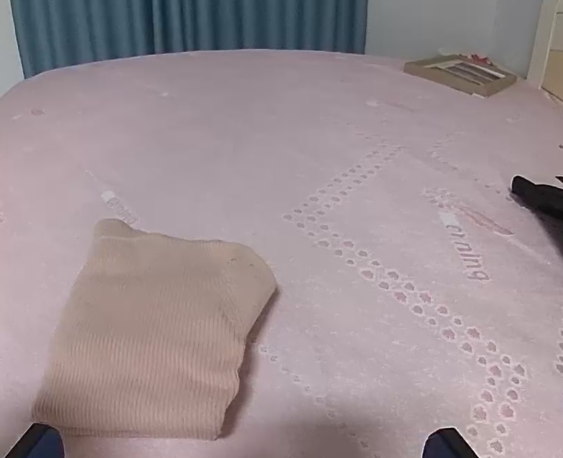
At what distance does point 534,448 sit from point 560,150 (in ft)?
3.163

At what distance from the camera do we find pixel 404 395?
376mm

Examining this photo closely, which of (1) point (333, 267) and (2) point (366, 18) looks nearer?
(1) point (333, 267)

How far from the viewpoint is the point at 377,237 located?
0.586 meters

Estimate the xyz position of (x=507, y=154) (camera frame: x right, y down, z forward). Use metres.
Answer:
(0.532, -0.197, 0.895)

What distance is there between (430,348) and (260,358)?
18.6 centimetres

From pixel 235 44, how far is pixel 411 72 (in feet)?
3.440

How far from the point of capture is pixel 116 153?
78.5 centimetres

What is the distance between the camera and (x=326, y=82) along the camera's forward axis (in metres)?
1.208

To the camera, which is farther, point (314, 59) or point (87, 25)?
point (87, 25)

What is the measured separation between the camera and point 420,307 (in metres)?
0.477

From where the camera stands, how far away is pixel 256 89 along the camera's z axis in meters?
1.113

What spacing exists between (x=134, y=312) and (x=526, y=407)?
0.416 metres

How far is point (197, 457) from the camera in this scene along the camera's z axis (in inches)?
12.18

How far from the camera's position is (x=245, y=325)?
374 millimetres

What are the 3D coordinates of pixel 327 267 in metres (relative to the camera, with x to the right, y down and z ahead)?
(0.058, 0.047, 0.528)

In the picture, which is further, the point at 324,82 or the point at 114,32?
the point at 114,32
